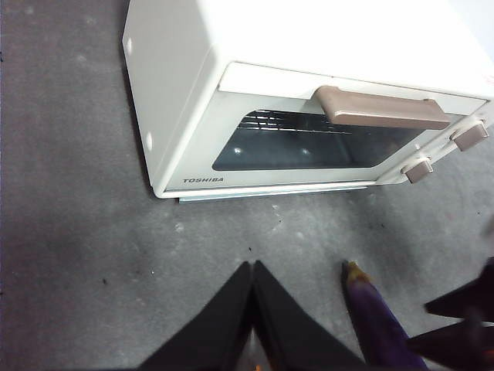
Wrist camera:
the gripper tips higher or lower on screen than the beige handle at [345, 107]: lower
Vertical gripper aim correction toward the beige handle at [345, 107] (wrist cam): up
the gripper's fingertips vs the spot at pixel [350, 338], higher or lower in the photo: higher
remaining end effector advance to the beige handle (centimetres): 13.9
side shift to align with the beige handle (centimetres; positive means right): 6.2
